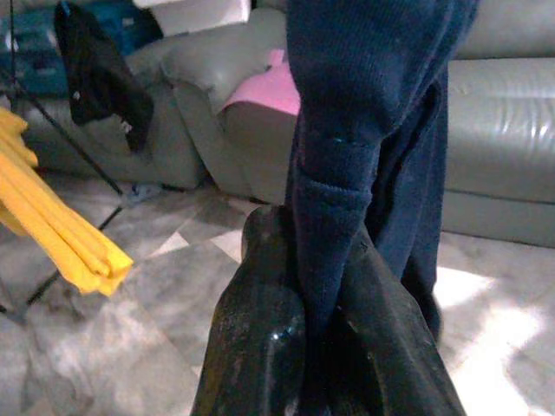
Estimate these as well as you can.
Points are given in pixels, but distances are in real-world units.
**Next, the distance between point (521,321) and point (189,263). No need to be exact.**
92 cm

**Next, the distance between point (83,80) and point (516,213). No need to be exact.**
112 cm

**What's the z-distance of point (262,69) from the camera? No need to be exact.**
112 cm

